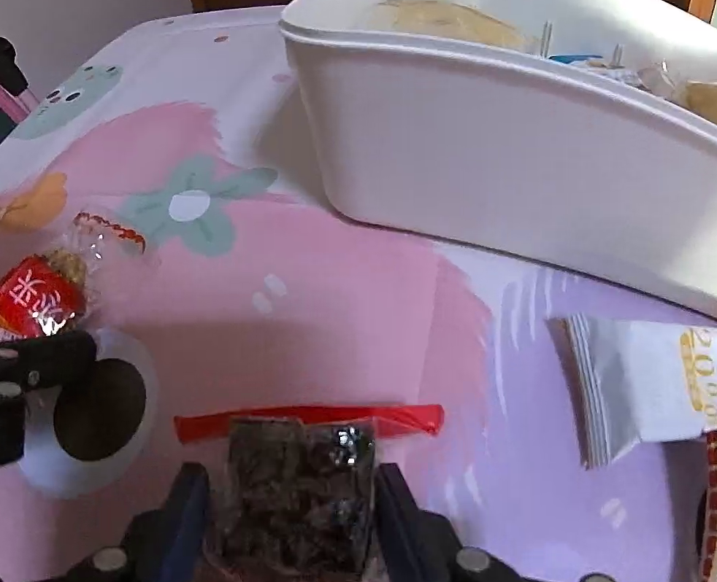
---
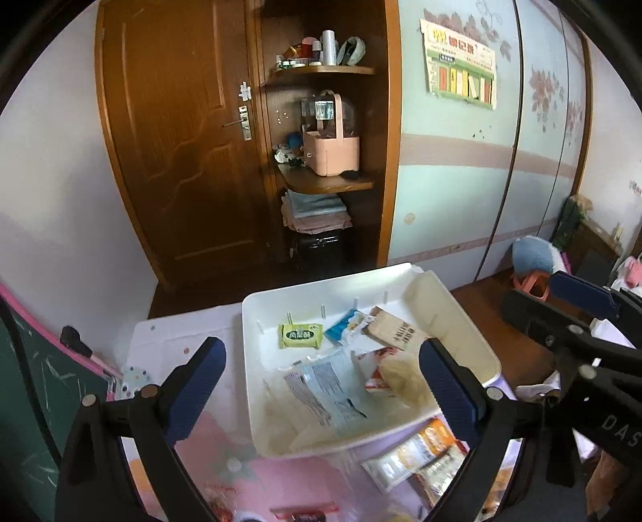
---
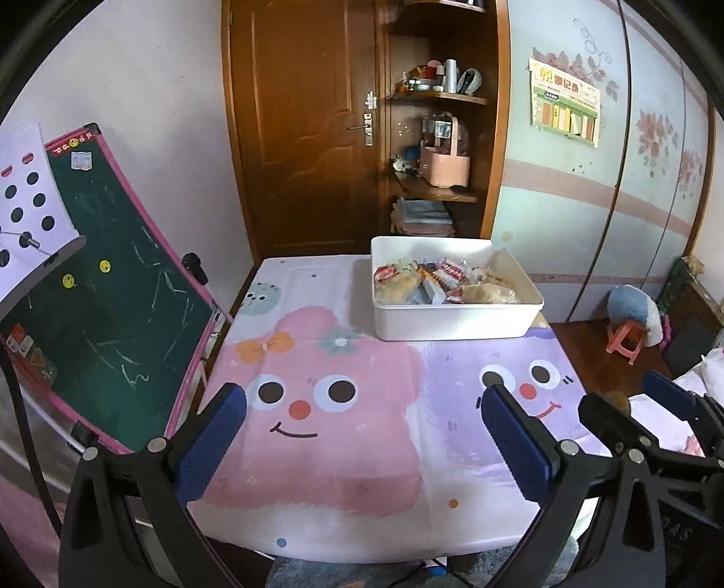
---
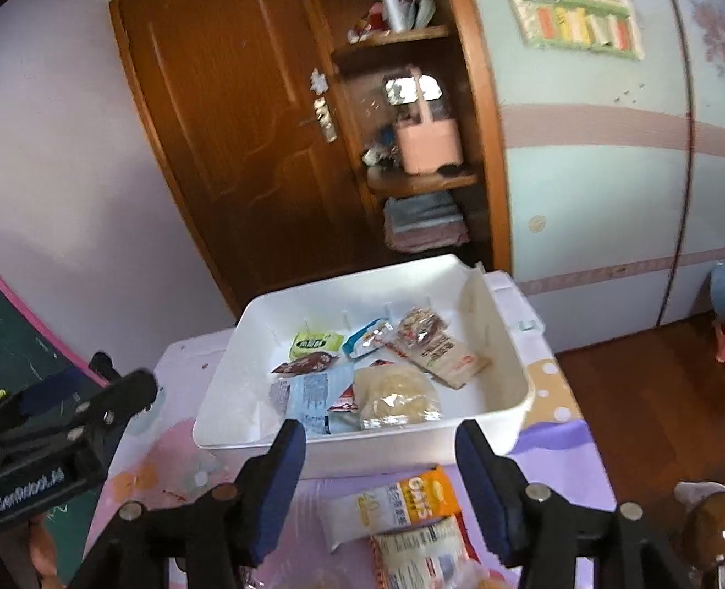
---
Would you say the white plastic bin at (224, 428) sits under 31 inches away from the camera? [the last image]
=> Yes.
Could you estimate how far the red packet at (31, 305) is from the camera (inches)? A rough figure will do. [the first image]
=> 5 inches.
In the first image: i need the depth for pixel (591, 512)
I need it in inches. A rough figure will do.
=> 5 inches.
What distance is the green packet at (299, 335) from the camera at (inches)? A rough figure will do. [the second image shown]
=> 16 inches.
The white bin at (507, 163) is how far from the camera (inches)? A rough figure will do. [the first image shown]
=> 5 inches.
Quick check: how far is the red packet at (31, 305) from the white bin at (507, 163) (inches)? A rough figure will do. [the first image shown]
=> 7 inches.
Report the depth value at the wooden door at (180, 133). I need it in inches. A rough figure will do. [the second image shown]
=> 39 inches.
